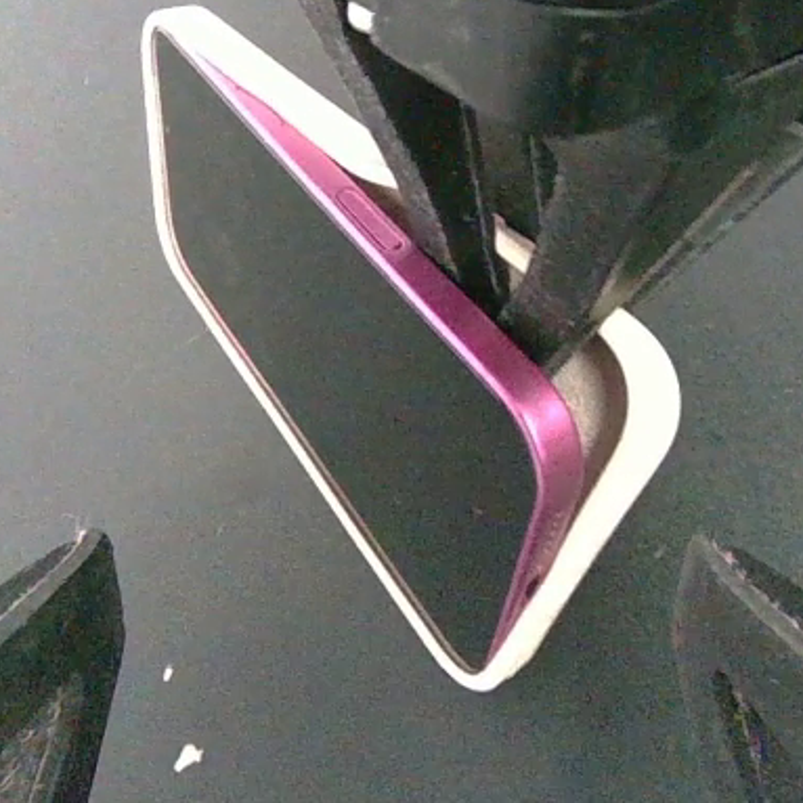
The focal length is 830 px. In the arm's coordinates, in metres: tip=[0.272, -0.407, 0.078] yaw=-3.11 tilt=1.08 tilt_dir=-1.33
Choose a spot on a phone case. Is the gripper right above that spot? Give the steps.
Phone case: pixel (632, 428)
Where the gripper would land: (513, 672)
Offset right in the picture ~ 0.028 m
Offset up in the picture ~ 0.023 m
Picture right, in the arm's axes = (cos(yaw), sin(yaw)) = (cos(-3.11), sin(-3.11)) = (-1.000, -0.032)
Picture up, in the arm's axes = (-sin(yaw), cos(yaw)) = (0.032, -1.000)
Move = offset right * picture right + offset up * picture up = 0.028 * (-1.000, -0.032) + 0.023 * (0.032, -1.000) = (-0.027, -0.024) m
Target = tip + move = (0.272, -0.407) + (-0.027, -0.024) = (0.245, -0.431) m
Length of the move = sqrt((-0.027)**2 + (-0.024)**2) = 0.036 m
Lined up (within 0.02 m)? 0.036 >= 0.02, so no
